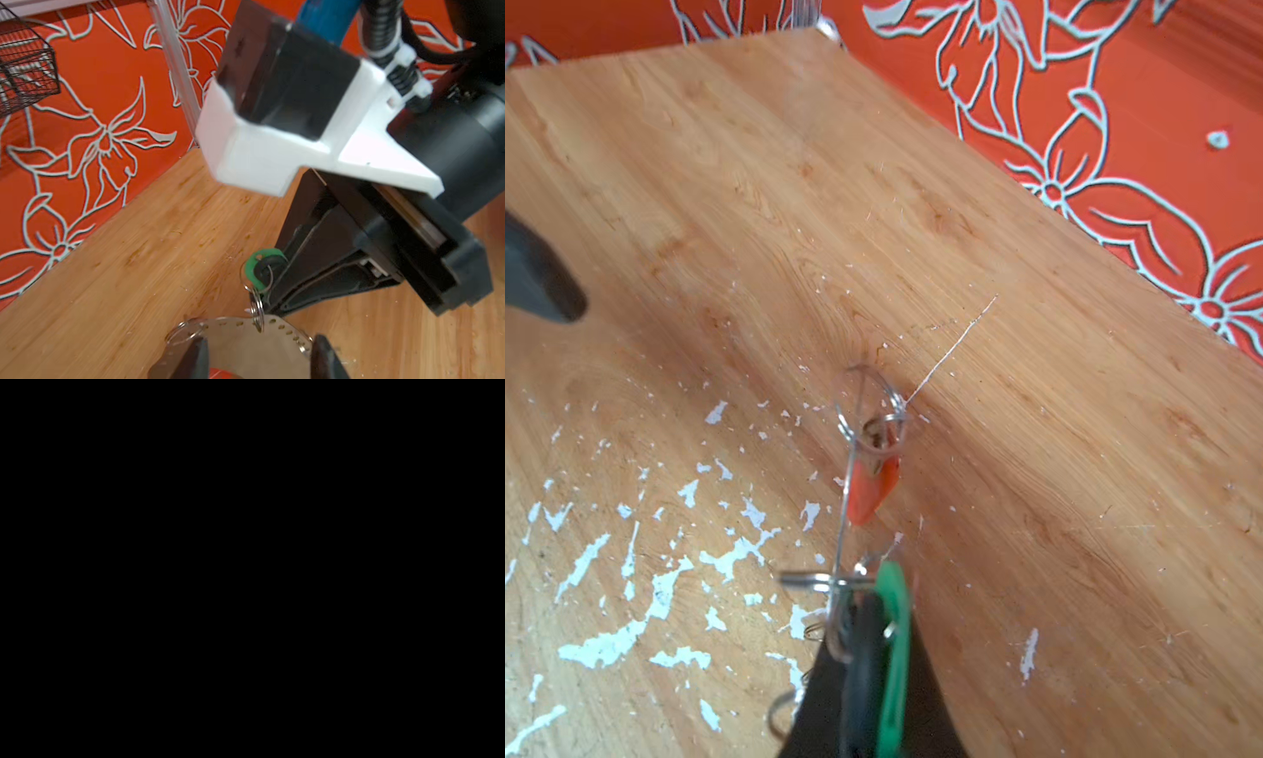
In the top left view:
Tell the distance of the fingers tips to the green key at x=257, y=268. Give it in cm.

6.1 centimeters from the fingertips.

